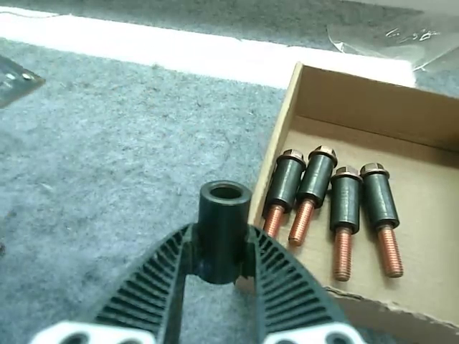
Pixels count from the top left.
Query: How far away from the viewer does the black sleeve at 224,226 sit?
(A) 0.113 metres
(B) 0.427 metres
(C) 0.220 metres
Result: (A)
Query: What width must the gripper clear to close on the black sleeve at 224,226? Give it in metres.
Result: 0.018 metres
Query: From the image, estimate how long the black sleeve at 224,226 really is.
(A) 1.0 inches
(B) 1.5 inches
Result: (B)
